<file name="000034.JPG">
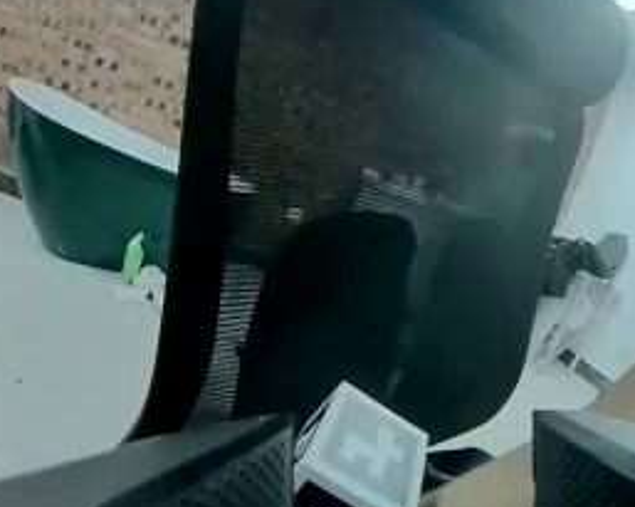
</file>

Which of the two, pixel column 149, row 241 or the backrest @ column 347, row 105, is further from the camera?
pixel column 149, row 241
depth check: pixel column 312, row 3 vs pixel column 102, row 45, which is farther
pixel column 102, row 45
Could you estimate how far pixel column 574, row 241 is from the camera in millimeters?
2006
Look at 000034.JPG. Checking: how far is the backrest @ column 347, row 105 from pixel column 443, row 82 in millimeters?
107
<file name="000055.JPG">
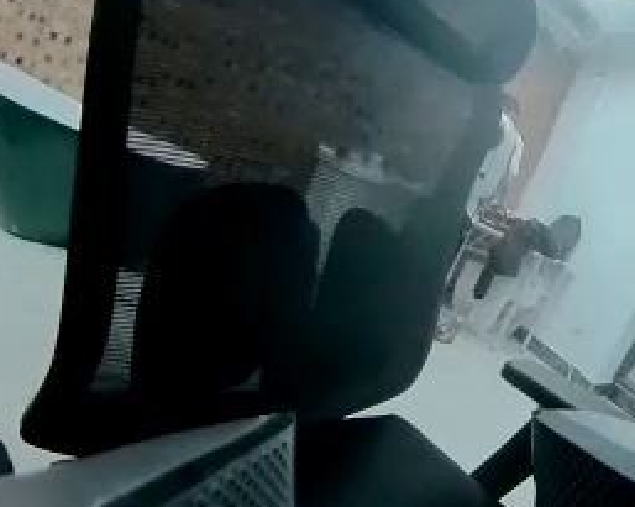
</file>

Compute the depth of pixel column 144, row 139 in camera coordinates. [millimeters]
288
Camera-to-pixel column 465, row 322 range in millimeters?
2546
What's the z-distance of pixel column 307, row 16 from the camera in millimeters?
322
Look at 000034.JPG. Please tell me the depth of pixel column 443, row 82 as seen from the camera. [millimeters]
315
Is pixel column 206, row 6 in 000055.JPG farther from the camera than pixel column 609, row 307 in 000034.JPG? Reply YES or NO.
NO
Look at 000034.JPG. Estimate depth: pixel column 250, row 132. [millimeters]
255
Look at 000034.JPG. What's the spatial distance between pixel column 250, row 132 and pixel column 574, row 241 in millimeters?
2418
